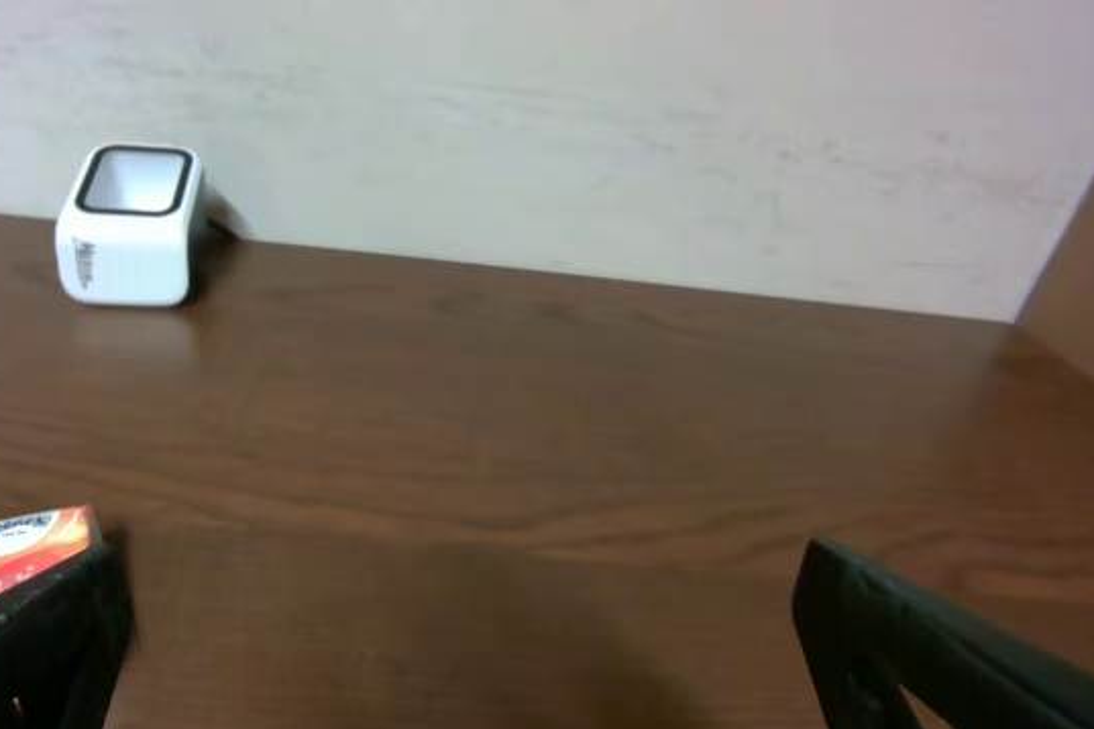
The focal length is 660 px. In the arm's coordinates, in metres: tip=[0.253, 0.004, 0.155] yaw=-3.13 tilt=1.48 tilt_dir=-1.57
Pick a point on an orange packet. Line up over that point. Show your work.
Orange packet: pixel (5, 550)
Going straight down, the gripper lands: below the picture
Gap right in the picture ~ -0.163 m
Gap up in the picture ~ 0.115 m
Picture right, in the arm's axes = (cos(yaw), sin(yaw)) = (cos(-3.13), sin(-3.13)) = (-1.000, -0.012)
Picture up, in the arm's axes = (-sin(yaw), cos(yaw)) = (0.012, -1.000)
Move = gap right * picture right + gap up * picture up = -0.163 * (-1.000, -0.012) + 0.115 * (0.012, -1.000) = (0.164, -0.113) m
New position = tip + move = (0.253, 0.004) + (0.164, -0.113) = (0.417, -0.109) m
Length of the move = sqrt(0.164**2 + (-0.113)**2) = 0.199 m
Lined up before the move (within 0.02 m)? 0.199 >= 0.02, so no
